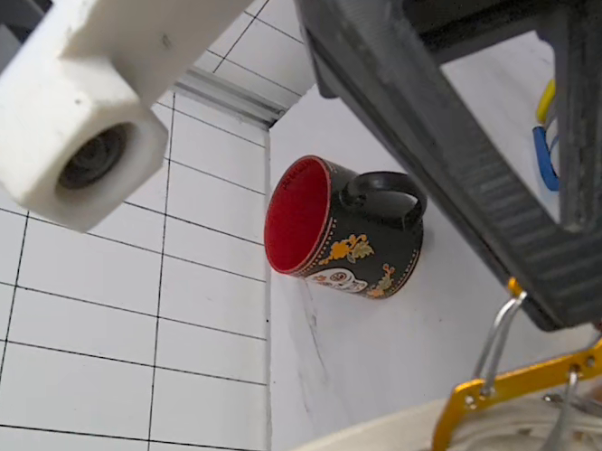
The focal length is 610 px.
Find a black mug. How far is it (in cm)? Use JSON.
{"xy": [341, 220], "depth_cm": 49.0}
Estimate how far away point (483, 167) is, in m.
0.106
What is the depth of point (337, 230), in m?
0.491
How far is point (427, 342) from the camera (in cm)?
50.4
